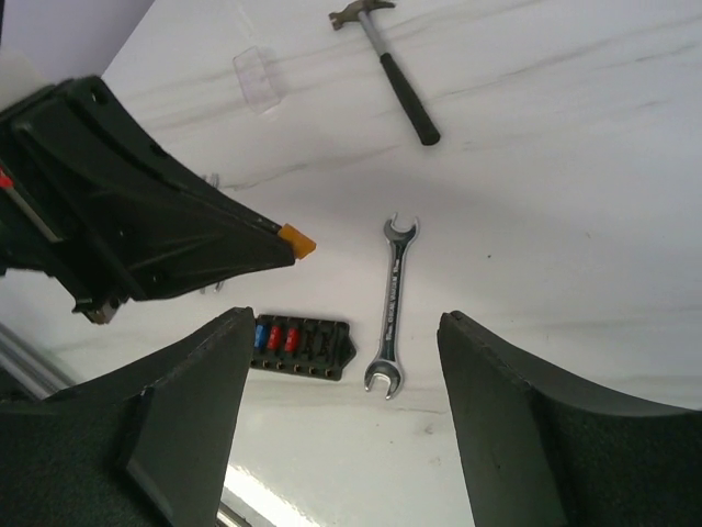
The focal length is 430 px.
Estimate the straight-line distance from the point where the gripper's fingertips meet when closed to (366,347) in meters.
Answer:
0.242

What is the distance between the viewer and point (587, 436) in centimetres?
5.7

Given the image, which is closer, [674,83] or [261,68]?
[674,83]

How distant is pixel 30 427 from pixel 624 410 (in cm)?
7.7

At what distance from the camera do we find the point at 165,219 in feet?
0.647

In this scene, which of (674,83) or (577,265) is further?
(674,83)

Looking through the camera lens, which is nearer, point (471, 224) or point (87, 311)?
point (87, 311)

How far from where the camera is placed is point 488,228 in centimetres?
38.6

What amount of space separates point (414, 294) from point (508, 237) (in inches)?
3.80

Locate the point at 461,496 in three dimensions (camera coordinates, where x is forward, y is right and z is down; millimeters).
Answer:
(318, 80, 171)

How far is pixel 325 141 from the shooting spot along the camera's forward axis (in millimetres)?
486

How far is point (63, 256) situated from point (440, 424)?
28.1 cm

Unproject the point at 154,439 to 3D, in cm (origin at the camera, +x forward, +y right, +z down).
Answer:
(7.5, -3.5, 3.0)

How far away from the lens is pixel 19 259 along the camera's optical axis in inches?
8.22

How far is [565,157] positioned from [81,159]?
0.373 metres

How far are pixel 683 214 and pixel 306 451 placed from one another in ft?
1.194

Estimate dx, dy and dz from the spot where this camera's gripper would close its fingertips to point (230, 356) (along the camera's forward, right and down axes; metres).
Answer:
(-0.028, -0.029, 0.007)

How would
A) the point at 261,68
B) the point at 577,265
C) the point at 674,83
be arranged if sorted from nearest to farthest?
the point at 577,265
the point at 674,83
the point at 261,68

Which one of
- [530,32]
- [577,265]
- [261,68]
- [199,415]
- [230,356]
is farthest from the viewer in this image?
[261,68]

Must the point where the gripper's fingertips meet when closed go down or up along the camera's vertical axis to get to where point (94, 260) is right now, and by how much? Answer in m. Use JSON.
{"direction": "up", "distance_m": 0.021}

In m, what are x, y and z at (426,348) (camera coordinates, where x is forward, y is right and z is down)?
(0.366, 0.061, 0.070)

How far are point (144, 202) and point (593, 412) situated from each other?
0.616 feet

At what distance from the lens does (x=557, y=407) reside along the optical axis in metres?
0.066

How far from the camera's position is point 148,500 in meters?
0.074

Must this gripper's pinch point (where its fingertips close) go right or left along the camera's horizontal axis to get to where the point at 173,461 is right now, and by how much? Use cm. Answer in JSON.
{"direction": "left", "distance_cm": 2.9}

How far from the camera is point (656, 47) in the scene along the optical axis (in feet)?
1.299

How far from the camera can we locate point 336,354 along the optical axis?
0.372m
